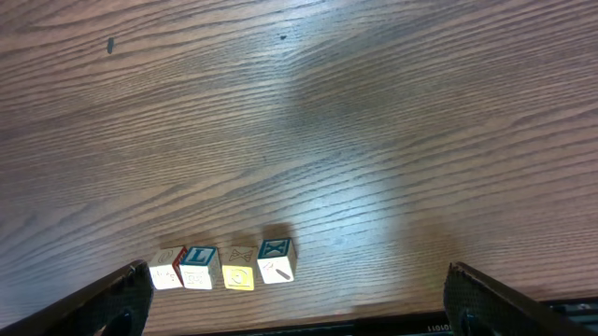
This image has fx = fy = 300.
> To set a sponge in the same half of the image as the pale block near (164,271), should the robot put it in the left or right half?
Left
> If someone said the camera shows the pale block near (164,271) on the gripper's left, would you agree or disagree?
Agree
